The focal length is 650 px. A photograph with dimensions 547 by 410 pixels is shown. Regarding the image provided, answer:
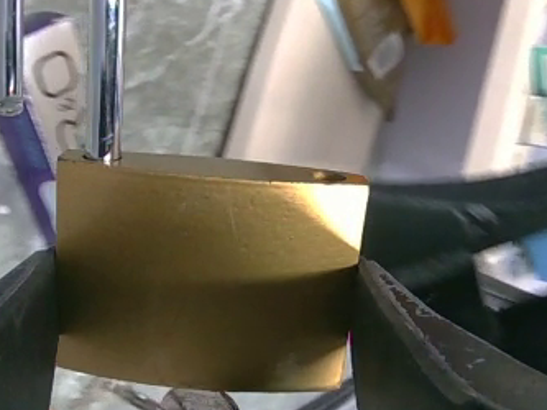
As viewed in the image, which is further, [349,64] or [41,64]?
[349,64]

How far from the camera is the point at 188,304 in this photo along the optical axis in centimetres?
13.5

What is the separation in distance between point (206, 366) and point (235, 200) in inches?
1.45

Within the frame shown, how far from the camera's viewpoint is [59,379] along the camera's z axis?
438mm

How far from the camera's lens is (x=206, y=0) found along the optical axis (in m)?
0.51

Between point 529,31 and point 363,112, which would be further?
point 363,112

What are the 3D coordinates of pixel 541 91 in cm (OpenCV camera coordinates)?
(21.4, -9.1, 52.2)

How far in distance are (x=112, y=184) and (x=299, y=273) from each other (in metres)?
0.04

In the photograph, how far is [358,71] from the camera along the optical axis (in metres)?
0.69

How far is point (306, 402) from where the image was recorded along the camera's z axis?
31.07 inches

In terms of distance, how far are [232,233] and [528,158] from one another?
43.5 cm

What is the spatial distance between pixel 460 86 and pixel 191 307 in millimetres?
735

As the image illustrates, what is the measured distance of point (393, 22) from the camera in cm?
70.4

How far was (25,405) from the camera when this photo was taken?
110 millimetres

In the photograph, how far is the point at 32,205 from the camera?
39.2cm

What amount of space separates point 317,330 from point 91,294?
5.0 cm

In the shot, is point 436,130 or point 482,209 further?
point 436,130

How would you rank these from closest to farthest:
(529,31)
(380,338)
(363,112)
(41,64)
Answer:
(380,338) → (41,64) → (529,31) → (363,112)

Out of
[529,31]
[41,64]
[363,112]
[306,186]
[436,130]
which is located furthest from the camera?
[436,130]

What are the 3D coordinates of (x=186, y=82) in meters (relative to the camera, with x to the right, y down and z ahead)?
(-0.070, -0.098, 0.509)

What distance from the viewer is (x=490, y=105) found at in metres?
0.45

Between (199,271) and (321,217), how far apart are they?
0.091 feet

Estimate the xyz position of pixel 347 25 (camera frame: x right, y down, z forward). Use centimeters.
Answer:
(7.2, -17.6, 63.2)
